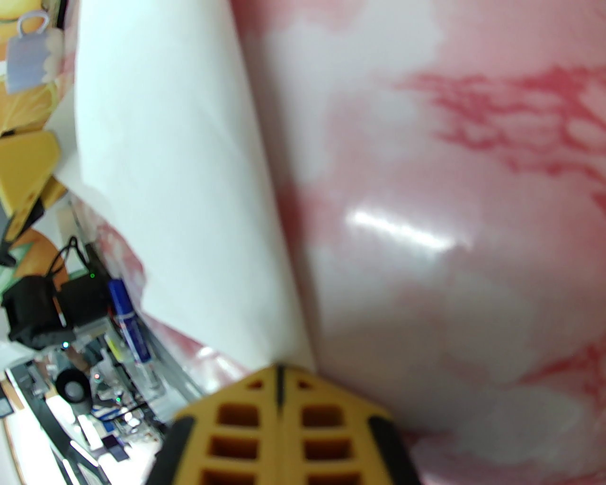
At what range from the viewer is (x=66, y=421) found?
2875 mm

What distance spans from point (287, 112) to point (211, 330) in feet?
0.27

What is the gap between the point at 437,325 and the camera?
0.174 feet

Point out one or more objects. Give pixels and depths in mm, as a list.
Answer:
- napkin (174, 188): 90 mm
- marker (130, 322): 258 mm

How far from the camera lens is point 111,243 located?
0.816 feet

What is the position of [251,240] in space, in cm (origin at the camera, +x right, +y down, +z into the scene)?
(-0.8, 0.3, 7.6)

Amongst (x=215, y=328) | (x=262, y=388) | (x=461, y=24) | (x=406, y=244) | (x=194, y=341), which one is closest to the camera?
(x=461, y=24)

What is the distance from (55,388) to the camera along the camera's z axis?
649 mm

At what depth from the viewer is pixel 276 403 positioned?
0.07m

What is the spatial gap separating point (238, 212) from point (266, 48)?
39 millimetres

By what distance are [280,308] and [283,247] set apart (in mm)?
16

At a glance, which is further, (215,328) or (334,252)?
(215,328)

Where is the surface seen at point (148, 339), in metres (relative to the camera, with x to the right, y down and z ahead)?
(-0.132, 0.107, 0.271)

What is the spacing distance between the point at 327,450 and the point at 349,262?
4.4 cm

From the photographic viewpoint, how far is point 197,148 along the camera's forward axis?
3.03 inches

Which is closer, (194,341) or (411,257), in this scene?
(411,257)

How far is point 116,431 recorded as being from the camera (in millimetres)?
2750

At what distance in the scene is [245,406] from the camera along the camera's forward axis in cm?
6.8
